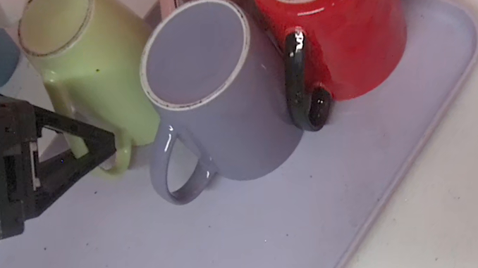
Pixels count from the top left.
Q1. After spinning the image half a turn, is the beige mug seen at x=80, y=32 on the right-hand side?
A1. yes

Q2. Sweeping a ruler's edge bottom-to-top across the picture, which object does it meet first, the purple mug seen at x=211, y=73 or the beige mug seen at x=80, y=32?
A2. the purple mug

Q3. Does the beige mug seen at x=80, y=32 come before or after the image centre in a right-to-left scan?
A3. after

